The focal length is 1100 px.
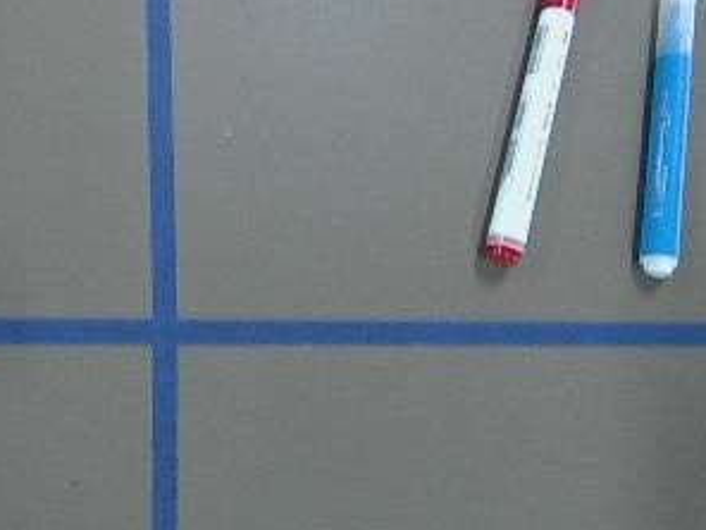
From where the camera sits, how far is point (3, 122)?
1.396 feet

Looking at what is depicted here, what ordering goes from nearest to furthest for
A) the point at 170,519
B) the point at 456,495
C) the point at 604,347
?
1. the point at 170,519
2. the point at 456,495
3. the point at 604,347

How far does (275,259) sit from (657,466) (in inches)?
7.13

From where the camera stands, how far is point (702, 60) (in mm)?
525

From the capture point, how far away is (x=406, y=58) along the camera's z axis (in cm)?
48.2

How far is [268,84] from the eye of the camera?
0.46 meters

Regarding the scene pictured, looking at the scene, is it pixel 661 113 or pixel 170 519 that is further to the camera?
pixel 661 113

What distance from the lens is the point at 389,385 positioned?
1.498 feet

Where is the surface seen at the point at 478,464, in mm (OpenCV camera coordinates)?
(49, 80, 463)

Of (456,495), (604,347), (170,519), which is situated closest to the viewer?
(170,519)

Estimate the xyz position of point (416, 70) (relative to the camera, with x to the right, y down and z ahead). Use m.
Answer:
(0.027, -0.085, 0.482)

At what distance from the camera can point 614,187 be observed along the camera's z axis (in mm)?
501

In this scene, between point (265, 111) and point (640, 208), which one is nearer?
point (265, 111)

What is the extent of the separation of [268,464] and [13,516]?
0.10 metres

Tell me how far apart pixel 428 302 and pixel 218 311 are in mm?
89

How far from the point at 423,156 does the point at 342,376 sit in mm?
101

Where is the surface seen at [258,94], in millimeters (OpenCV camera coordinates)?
(-39, -72, 459)

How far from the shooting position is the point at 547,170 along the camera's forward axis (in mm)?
493

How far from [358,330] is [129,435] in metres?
0.10

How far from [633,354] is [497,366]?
61mm

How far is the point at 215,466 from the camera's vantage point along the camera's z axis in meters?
0.43

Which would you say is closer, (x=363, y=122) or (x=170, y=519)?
(x=170, y=519)

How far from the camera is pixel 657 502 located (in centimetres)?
48.3
